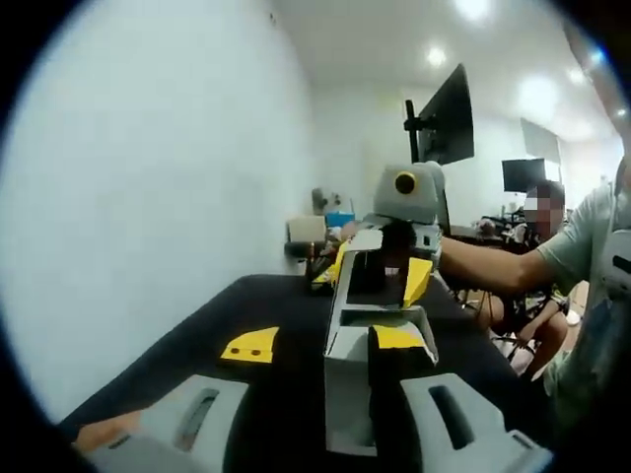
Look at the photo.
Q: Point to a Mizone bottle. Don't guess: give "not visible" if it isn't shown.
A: not visible
Q: Not the pixel distance, the real one: how far is the point at (302, 66) from the point at (266, 213)?
A: Straight line: 178.2 cm.
Q: Is the camera more than 30 cm away from the point at (455, 138)? True or false?
A: True
